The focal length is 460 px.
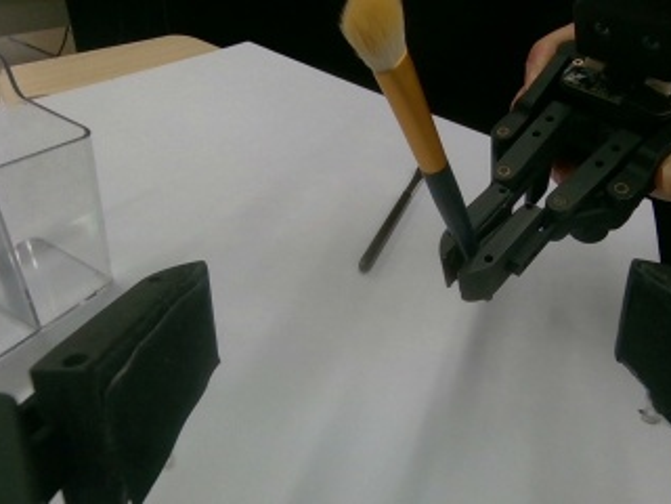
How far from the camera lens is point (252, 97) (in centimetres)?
45.0

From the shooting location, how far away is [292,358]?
0.758 feet

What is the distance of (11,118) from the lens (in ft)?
0.68

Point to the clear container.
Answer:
(1, 242)

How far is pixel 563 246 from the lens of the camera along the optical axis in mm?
355

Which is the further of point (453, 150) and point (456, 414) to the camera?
point (453, 150)

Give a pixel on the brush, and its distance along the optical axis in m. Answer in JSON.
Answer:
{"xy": [414, 106], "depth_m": 0.093}

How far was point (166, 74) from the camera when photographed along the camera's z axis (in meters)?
0.46

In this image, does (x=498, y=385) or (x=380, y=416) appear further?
(x=498, y=385)

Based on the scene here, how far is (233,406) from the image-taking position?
0.21 m

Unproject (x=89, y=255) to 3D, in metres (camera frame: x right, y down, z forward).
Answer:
(-0.114, 0.001, 0.221)

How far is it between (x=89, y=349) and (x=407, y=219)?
11.64 inches

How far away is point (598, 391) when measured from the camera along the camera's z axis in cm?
25.0

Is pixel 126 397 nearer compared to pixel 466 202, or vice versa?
pixel 126 397

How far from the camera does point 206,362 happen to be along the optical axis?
0.09 m

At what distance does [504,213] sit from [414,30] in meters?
1.00

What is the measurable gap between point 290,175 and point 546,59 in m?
0.21

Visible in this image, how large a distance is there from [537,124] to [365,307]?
0.448 ft

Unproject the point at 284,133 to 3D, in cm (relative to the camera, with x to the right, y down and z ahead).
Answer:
(-4.4, -10.5, 40.6)
